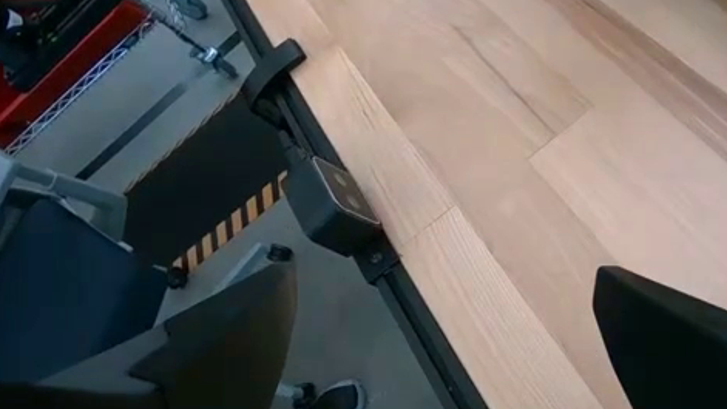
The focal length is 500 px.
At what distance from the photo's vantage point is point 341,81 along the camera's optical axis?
364 mm

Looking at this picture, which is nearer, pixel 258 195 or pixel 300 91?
pixel 300 91

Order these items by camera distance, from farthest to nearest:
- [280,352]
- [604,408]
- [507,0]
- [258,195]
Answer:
1. [258,195]
2. [507,0]
3. [604,408]
4. [280,352]

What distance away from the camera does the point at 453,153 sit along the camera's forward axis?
29.9 cm

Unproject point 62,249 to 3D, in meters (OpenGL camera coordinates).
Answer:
(-0.602, -0.089, -1.043)

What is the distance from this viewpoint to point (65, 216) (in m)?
1.073

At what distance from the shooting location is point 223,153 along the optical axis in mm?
1701

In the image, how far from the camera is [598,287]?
103 millimetres

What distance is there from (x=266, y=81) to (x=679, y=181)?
29.3cm

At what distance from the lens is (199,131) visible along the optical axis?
1800 mm

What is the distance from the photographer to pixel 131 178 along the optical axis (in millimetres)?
1921

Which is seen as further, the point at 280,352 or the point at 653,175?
the point at 653,175

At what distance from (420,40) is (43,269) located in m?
1.013

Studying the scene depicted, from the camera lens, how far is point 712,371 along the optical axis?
0.069m

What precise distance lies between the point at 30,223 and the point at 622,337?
1.301 m

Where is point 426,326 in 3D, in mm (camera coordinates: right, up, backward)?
(36, -68, -277)

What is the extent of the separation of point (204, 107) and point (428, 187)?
1699 mm

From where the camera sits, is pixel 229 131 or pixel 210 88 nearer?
pixel 229 131

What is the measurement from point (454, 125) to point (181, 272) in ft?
4.795

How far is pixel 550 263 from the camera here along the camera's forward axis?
0.818 ft

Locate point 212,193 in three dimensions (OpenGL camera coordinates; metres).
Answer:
(-0.488, 0.037, -1.660)

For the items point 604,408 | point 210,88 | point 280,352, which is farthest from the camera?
point 210,88

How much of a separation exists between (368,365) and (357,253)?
37.16 inches
